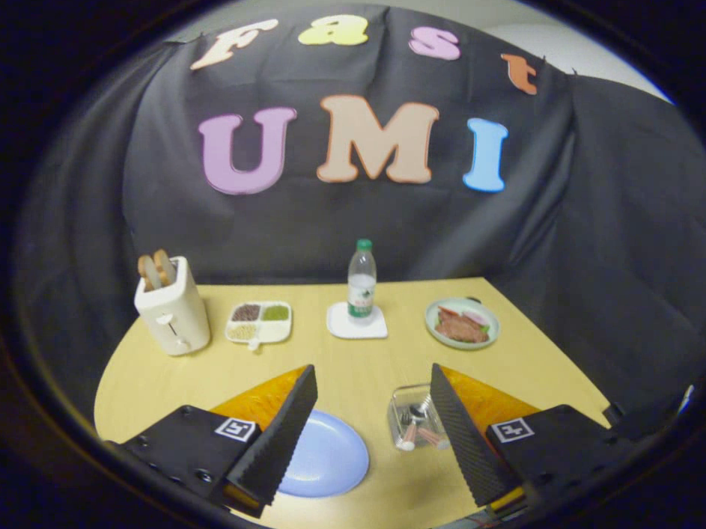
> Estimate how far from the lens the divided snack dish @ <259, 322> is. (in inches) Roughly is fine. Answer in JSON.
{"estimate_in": 21}
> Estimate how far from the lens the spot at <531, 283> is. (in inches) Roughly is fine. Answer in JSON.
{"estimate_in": 36}
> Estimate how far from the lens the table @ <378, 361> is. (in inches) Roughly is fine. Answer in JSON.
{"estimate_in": 18}
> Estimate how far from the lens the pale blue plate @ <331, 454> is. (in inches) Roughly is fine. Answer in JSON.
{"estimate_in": 10}
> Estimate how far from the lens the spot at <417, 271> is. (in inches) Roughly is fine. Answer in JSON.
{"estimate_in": 32}
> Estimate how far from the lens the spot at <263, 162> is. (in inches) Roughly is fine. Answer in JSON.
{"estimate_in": 24}
